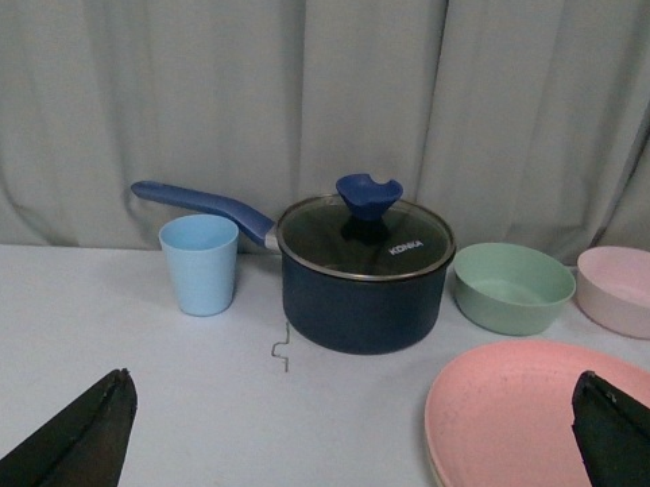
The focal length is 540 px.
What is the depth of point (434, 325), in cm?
54.4
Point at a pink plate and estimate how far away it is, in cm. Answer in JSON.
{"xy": [511, 475], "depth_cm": 38.0}
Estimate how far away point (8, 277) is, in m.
0.60
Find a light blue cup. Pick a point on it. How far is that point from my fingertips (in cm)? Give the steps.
Where the fingertips would meet: at (341, 374), depth ≈ 10.2 cm
Light blue cup: at (188, 239), depth ≈ 55.5 cm
Ahead = object depth − fingertip depth = 55.5 − 10.2 = 45.3 cm
Right of the fingertips ≈ -11.8 cm
Down from the fingertips ≈ -4.4 cm
Total distance = √(ahead² + right² + down²) = √(45.3² + (-11.8)² + (-4.4)²) = 47.0 cm
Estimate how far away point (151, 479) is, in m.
0.38
